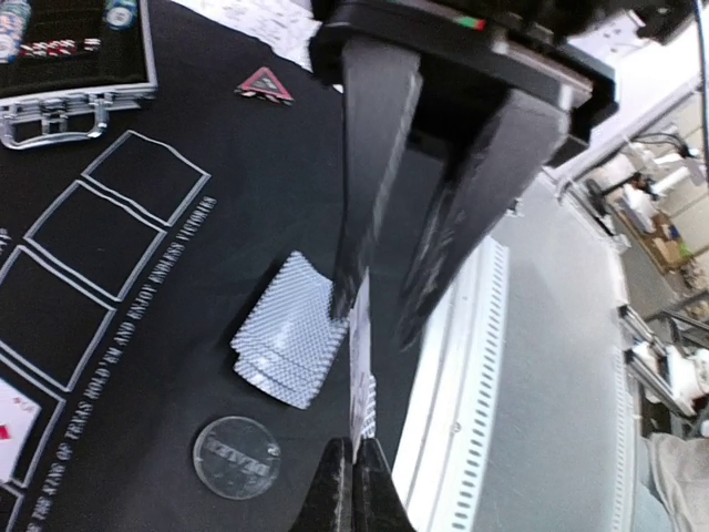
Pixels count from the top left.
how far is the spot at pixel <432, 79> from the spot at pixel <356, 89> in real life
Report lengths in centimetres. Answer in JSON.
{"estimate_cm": 2.6}
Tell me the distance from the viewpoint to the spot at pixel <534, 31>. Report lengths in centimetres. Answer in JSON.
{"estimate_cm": 8.8}
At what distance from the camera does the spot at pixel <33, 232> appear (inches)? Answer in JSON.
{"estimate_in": 8.7}
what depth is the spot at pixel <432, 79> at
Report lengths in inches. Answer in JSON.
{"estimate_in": 4.0}
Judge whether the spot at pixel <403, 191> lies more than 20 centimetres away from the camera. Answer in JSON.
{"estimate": true}
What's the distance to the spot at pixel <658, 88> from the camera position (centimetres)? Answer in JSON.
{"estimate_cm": 49.9}
